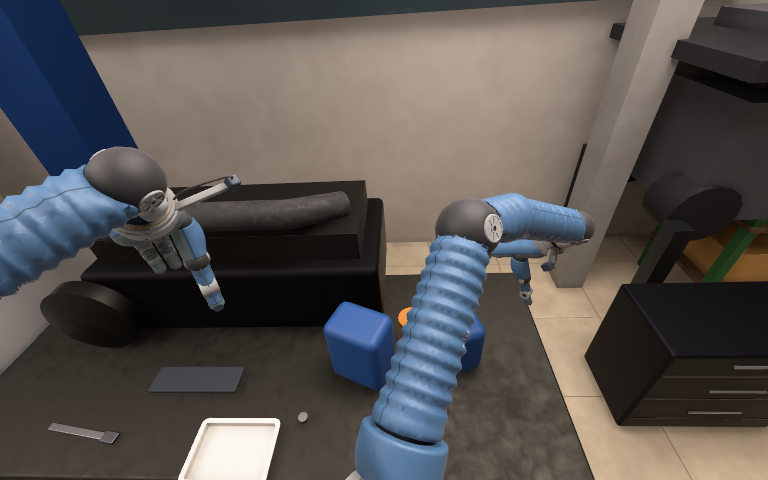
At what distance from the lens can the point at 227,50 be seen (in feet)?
7.782

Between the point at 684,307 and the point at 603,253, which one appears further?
the point at 603,253

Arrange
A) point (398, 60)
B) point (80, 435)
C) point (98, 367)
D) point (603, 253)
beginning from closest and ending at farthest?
point (80, 435) < point (98, 367) < point (398, 60) < point (603, 253)

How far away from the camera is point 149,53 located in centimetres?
240.1

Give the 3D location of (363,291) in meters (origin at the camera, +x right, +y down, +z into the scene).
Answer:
(-0.083, 0.210, 1.391)

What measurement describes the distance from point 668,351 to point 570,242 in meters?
1.227

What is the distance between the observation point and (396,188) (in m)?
3.003

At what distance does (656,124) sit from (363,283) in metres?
2.117

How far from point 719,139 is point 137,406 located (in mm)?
2882

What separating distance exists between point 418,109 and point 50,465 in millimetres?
2652

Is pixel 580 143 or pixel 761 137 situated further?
pixel 580 143

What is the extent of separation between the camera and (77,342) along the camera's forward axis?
5.195 ft

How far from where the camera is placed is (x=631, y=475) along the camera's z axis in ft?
5.775

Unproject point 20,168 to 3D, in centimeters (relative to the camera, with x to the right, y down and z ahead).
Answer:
(-319.9, -62.9, 300.8)

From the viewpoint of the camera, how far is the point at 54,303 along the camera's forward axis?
135.2 centimetres

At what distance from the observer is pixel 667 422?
1.886 metres

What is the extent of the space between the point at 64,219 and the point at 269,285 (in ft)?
3.490

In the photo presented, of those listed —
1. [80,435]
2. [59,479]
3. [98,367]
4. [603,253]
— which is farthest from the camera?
[603,253]

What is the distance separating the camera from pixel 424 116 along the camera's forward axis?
2.606 meters

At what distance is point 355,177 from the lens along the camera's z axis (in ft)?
9.676

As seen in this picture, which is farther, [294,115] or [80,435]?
[294,115]

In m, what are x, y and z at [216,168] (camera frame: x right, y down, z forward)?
(-1.441, -0.615, 2.942)

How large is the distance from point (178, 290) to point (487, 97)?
2.313 meters
